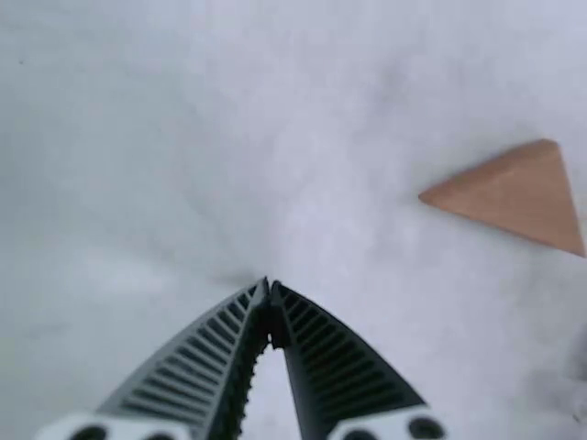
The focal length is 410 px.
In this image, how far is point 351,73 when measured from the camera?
10.2cm

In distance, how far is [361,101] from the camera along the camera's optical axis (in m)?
0.105

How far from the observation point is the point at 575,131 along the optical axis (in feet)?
0.351

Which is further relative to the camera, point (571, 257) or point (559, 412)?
point (559, 412)

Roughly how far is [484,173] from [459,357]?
2.51 inches

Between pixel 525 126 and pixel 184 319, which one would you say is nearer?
pixel 525 126

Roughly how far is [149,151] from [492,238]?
3.88 inches

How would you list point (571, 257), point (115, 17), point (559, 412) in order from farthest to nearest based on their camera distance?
point (559, 412)
point (571, 257)
point (115, 17)

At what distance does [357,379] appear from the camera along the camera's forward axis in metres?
0.088

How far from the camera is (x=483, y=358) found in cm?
13.6

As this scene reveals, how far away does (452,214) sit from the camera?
0.117 meters

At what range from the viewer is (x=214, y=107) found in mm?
106

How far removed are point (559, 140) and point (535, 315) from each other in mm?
55

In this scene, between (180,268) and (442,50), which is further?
(180,268)

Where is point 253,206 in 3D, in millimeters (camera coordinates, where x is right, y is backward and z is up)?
(-11, -116, 4)

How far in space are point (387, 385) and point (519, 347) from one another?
7.2cm

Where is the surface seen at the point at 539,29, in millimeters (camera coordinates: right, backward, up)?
(58, -98, 45)

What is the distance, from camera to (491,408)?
14.5cm

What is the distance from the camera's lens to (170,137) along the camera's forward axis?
0.359ft

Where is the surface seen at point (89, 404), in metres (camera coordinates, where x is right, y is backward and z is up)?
(-0.072, -0.147, -0.065)

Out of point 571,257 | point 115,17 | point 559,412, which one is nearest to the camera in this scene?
point 115,17

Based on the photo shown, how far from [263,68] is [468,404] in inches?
5.07
